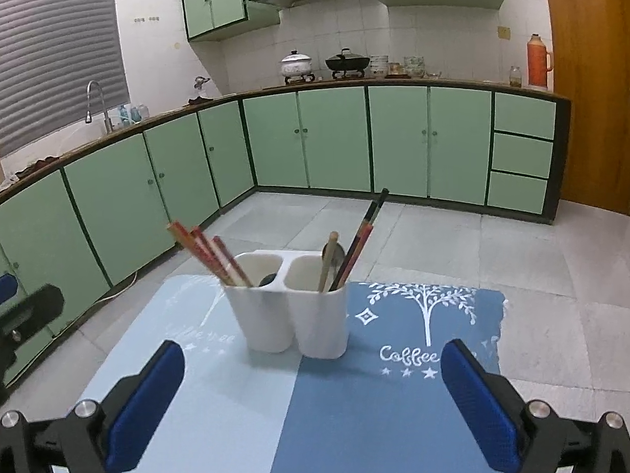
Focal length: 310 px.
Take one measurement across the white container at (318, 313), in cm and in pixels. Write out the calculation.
True span ≈ 14.0 cm
Edges: (305, 253), (331, 358)
Span in the image = sqrt((331 - 305)^2 + (358 - 253)^2) = 108 px
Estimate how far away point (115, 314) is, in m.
1.315
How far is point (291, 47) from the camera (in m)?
2.118
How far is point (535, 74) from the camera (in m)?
1.193
